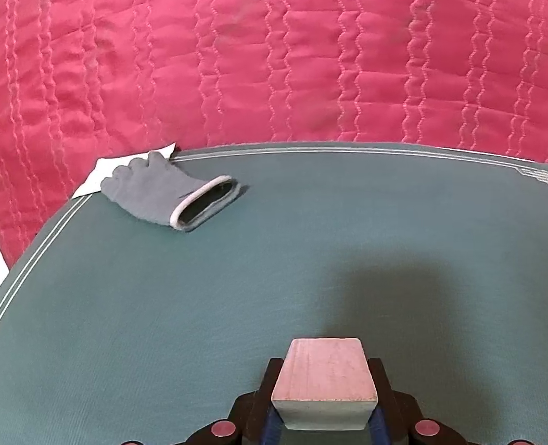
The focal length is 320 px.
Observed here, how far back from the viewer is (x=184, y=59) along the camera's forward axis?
0.422 metres

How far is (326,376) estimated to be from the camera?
0.315 ft

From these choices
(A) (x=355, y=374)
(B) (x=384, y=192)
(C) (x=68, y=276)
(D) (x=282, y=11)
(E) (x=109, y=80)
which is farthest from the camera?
(E) (x=109, y=80)

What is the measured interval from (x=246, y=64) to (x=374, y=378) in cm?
44.2

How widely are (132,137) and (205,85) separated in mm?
144

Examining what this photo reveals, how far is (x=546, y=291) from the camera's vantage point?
18.9cm

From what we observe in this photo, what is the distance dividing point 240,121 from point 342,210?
24.8 centimetres

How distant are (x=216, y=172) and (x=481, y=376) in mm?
356

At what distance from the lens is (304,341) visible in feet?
0.418

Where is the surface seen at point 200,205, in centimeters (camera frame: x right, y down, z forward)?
(-7.1, -1.8, 30.7)

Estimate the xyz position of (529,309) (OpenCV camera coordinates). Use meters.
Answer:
(0.188, 0.057, 0.176)

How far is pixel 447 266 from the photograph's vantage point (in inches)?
8.85

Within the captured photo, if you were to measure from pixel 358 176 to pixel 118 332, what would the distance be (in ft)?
0.955

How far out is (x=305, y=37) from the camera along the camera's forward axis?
402mm

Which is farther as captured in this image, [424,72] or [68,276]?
[424,72]

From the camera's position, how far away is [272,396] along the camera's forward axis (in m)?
0.087

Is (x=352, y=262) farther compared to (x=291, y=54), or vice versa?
(x=291, y=54)

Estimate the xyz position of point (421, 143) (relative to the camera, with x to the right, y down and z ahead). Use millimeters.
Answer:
(226, -133, 460)

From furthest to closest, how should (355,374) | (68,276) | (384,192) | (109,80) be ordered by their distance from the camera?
(109,80) → (384,192) → (68,276) → (355,374)

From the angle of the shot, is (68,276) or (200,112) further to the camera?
(200,112)

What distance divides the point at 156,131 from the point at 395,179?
0.361 m

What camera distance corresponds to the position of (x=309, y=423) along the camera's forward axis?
3.50 inches

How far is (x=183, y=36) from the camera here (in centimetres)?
40.5
